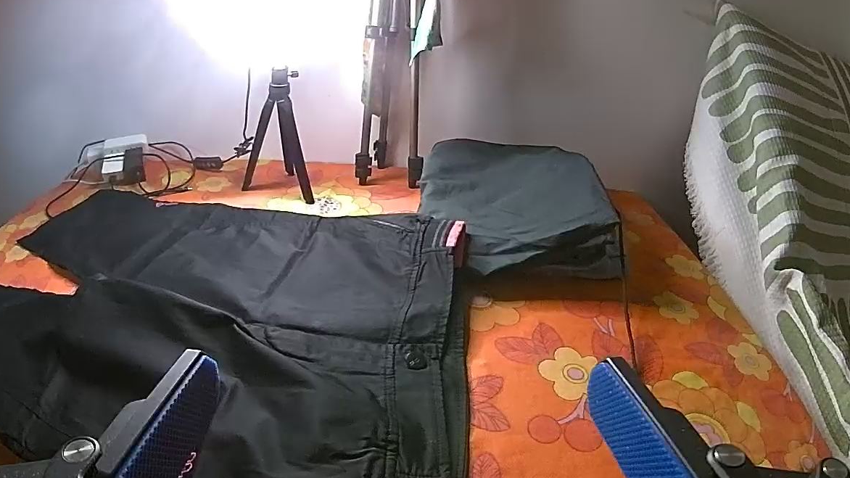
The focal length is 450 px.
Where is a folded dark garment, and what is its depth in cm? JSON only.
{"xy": [523, 214], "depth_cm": 50.1}
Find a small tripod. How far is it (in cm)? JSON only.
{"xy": [278, 96], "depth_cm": 58.7}
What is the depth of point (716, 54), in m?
0.560
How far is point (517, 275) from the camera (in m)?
0.486
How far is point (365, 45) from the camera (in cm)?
61.3
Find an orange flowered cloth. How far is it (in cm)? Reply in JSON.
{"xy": [579, 374], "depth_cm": 35.6}
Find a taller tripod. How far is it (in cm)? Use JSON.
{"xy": [390, 40], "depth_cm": 61.2}
